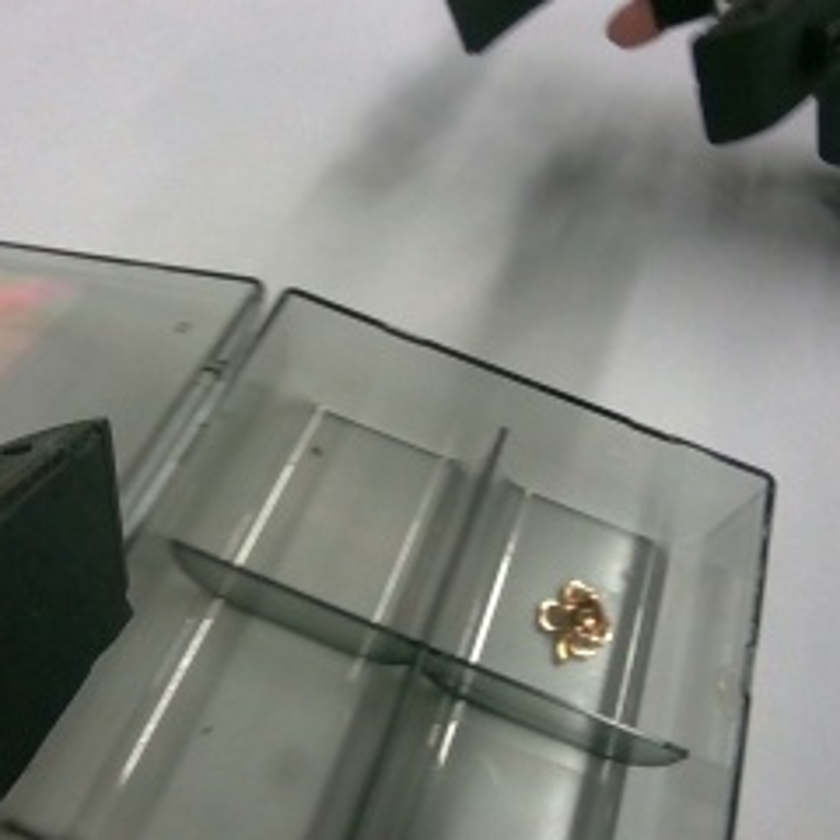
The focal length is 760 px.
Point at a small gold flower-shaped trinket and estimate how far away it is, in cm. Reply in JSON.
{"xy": [568, 617], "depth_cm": 19.4}
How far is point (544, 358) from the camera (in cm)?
23.8
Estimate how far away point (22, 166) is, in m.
0.25
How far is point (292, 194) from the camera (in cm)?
25.9
